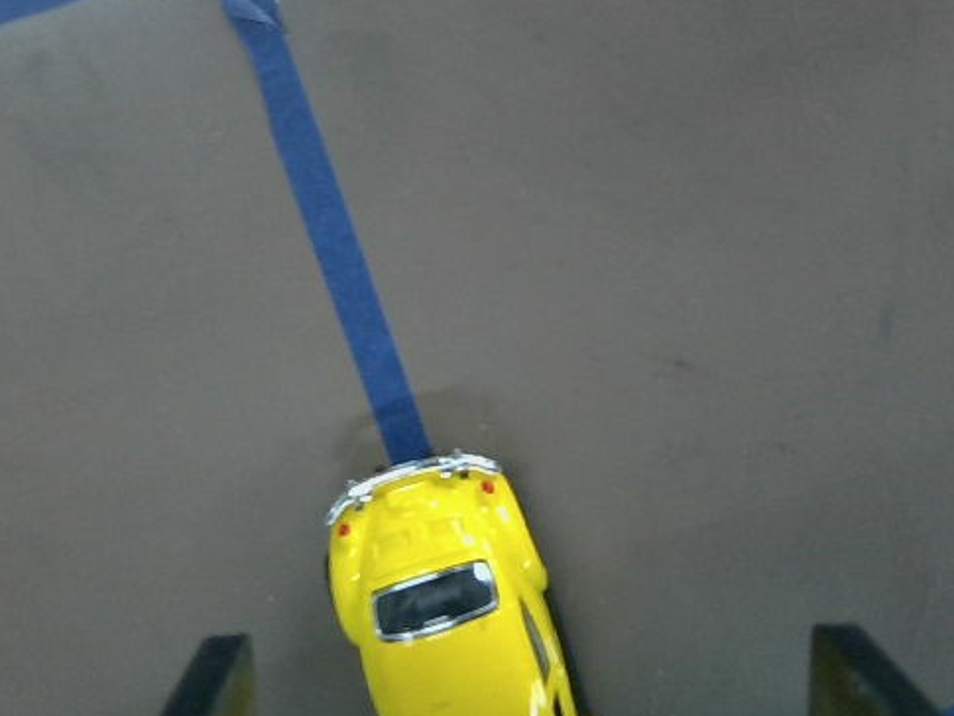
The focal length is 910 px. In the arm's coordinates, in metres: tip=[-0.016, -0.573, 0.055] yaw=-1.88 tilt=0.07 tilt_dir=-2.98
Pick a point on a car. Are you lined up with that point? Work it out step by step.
Car: at (439, 581)
Going straight down, the gripper lands at: (512, 580)
Gap right in the picture ≈ -0.015 m
Gap up in the picture ≈ 0.001 m
Picture right, in the arm's axes = (cos(yaw), sin(yaw)) = (cos(-1.88), sin(-1.88)) = (-0.304, -0.953)
Picture up, in the arm's axes = (-sin(yaw), cos(yaw)) = (0.953, -0.304)
Move = gap right × picture right + gap up × picture up = -0.015 × (-0.304, -0.953) + 0.001 × (0.953, -0.304) = (0.006, 0.014) m
New position = tip + move = (-0.016, -0.573) + (0.006, 0.014) = (-0.010, -0.559) m
Distance to move = √(0.006² + 0.014²) = 0.015 m
Lined up (within 0.02 m)? 0.015 < 0.02, so yes
